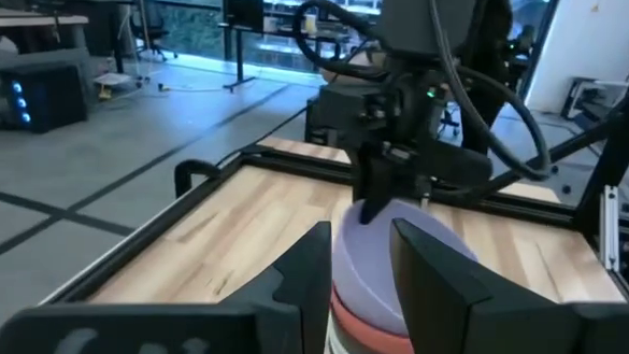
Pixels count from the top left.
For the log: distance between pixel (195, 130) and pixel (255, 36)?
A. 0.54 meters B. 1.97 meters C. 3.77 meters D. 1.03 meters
B
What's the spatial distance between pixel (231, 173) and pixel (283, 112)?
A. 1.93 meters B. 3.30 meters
B
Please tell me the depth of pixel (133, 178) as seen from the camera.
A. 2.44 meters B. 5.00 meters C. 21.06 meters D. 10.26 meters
A
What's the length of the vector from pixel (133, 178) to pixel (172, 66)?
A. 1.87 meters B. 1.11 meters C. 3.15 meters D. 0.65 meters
C
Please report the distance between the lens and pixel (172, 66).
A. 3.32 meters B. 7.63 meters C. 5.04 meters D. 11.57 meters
C
